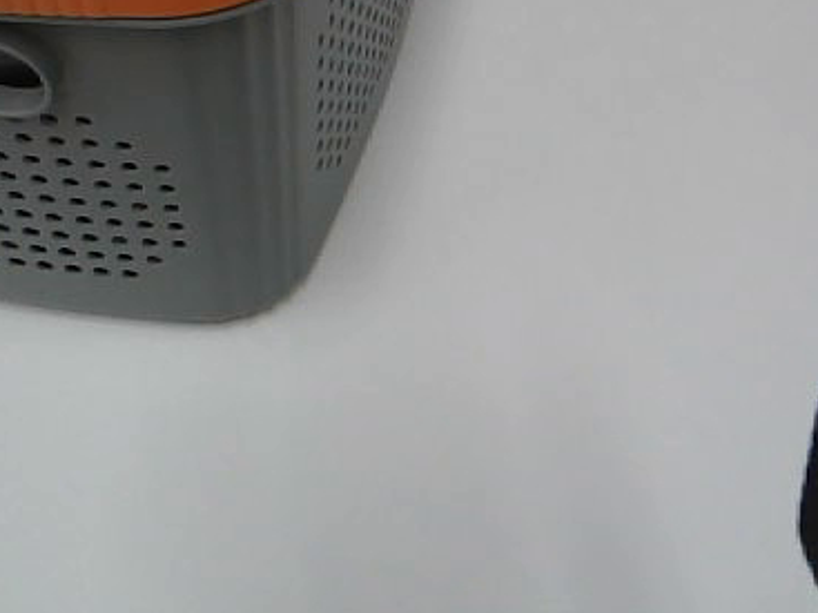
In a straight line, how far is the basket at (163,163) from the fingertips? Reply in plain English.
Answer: About 9.0 inches.
